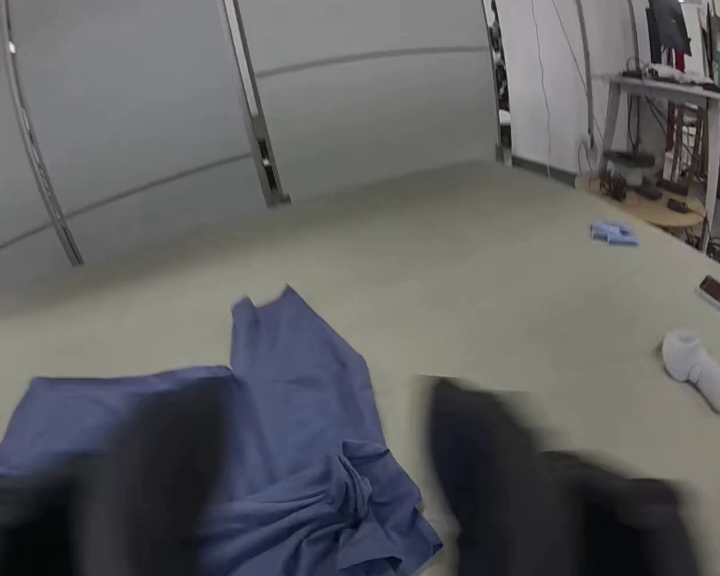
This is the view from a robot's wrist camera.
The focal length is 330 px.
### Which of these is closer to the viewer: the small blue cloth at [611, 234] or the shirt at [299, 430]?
shirt

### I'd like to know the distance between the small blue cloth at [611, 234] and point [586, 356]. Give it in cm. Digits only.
35.7

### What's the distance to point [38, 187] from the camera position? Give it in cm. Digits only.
91.9

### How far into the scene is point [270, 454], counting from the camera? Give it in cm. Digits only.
30.5

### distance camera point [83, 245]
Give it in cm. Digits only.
112.7

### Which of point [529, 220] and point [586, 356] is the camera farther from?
point [529, 220]

